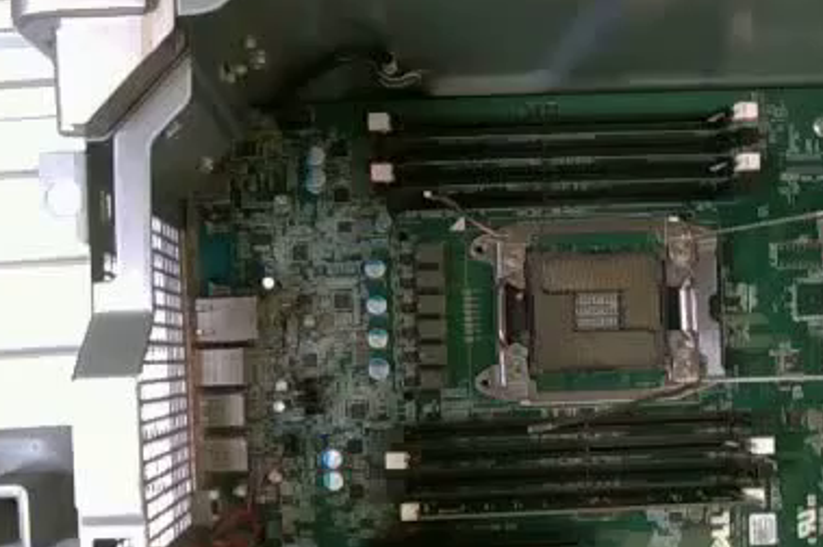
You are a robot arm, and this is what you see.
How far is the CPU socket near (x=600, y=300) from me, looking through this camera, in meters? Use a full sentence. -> In camera coordinates, the CPU socket near (x=600, y=300) has a depth of 0.357 m.
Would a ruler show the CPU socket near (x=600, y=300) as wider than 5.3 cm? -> Yes
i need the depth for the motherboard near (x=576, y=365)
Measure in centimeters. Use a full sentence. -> In camera coordinates, the motherboard near (x=576, y=365) has a depth of 35.7 cm.
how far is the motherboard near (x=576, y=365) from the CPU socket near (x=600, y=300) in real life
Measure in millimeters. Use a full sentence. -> The CPU socket near (x=600, y=300) and the motherboard near (x=576, y=365) sit about 29 mm from each other.
